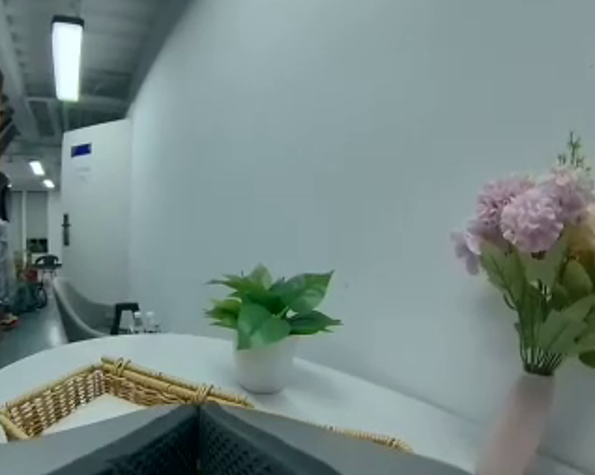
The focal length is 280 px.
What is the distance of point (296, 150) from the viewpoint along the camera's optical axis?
2.295ft

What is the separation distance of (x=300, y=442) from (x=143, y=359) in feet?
1.60

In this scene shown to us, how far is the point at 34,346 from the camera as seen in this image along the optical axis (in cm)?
165.2

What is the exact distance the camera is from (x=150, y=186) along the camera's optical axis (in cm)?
173.2

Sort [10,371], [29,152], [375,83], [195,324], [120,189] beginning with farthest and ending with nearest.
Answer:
[29,152], [120,189], [195,324], [375,83], [10,371]

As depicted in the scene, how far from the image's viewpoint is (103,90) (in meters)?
2.63

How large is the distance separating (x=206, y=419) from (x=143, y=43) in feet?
10.03

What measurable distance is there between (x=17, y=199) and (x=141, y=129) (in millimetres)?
2685

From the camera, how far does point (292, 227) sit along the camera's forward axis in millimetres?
706

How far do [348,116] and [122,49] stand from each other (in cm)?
273.3

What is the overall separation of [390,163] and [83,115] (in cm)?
380.3

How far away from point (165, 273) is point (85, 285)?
5.607 ft

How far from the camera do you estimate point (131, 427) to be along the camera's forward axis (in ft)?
0.22

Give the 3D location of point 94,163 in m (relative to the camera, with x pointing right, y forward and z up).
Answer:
(-1.988, 2.340, 0.817)

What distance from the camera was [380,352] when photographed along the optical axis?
20.06 inches

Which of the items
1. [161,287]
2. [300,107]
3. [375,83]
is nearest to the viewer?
[375,83]

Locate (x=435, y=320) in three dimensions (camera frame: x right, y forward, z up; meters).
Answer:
(0.222, 0.448, -0.125)

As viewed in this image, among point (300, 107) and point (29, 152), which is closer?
point (300, 107)

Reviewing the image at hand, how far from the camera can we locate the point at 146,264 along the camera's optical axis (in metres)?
1.76

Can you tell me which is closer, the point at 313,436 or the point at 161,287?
the point at 313,436

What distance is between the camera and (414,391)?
0.45 m

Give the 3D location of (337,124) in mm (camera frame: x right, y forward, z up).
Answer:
(92, 608, 237)

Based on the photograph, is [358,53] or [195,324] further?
[195,324]
